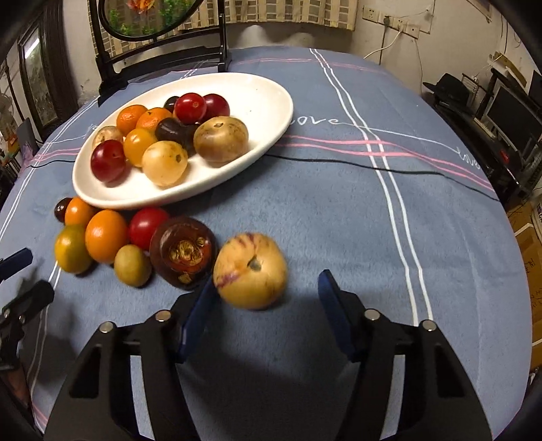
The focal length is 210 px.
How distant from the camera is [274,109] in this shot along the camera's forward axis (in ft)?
0.650

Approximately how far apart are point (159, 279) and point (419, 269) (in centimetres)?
18.0

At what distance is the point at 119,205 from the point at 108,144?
81 millimetres

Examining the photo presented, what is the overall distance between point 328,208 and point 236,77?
0.231 meters

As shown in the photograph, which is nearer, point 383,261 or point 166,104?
point 383,261

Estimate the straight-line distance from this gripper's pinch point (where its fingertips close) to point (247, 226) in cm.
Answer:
3.8

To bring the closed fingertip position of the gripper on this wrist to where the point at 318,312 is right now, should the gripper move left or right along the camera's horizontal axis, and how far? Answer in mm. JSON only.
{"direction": "right", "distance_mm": 28}

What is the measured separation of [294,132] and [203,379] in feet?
0.718

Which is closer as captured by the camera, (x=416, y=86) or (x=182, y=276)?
(x=182, y=276)

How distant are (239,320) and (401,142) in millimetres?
234

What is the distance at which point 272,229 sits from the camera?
0.140 m

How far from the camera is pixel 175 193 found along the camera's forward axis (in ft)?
0.392

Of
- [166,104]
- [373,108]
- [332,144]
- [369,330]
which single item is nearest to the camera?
[369,330]

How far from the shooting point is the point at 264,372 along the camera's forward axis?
0.091 meters

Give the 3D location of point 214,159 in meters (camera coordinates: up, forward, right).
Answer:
(0.049, 0.156, -0.042)

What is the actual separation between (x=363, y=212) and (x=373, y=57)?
43.99 inches

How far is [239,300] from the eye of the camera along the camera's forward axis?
0.097m

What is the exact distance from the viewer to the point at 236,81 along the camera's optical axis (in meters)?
0.241

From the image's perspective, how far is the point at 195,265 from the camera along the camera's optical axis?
110mm

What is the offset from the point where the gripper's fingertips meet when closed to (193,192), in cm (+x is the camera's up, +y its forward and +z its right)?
(5.6, 0.3, -5.1)

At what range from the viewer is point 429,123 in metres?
0.228

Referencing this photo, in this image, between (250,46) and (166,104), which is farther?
(250,46)

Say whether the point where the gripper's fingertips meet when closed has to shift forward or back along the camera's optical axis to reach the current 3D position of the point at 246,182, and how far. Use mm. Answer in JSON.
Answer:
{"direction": "forward", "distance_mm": 32}

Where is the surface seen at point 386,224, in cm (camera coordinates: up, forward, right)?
(-0.2, 14.0, 9.0)

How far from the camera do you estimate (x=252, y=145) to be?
179mm

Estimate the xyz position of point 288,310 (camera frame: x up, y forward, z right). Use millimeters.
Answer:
(-50, 111, 11)

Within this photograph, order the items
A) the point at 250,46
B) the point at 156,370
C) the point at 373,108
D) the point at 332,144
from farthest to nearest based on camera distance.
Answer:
the point at 250,46 → the point at 373,108 → the point at 332,144 → the point at 156,370
